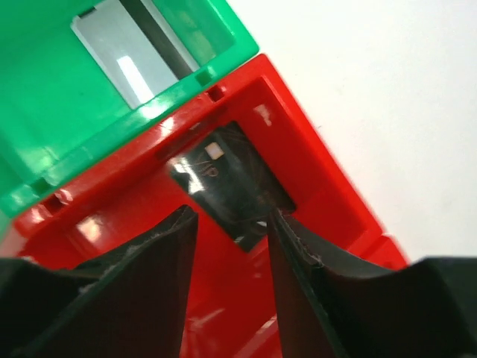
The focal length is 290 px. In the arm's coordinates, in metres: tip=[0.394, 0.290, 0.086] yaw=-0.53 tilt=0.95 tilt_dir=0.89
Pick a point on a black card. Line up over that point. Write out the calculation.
Black card: at (224, 174)
Where the gripper would land: (214, 207)
Gap right in the picture ≈ 0.008 m
Gap up in the picture ≈ 0.024 m
Picture right, in the arm's axes = (cos(yaw), sin(yaw)) = (cos(-0.53), sin(-0.53)) = (0.863, -0.506)
Picture up, in the arm's axes = (-sin(yaw), cos(yaw)) = (0.506, 0.863)
Move = gap right * picture right + gap up * picture up = 0.008 * (0.863, -0.506) + 0.024 * (0.506, 0.863) = (0.019, 0.017) m
New position = tip + move = (0.394, 0.290) + (0.019, 0.017) = (0.413, 0.307) m
Distance to move = sqrt(0.019^2 + 0.017^2) = 0.025 m
Already lined up (within 0.02 m)? 0.025 >= 0.02, so no
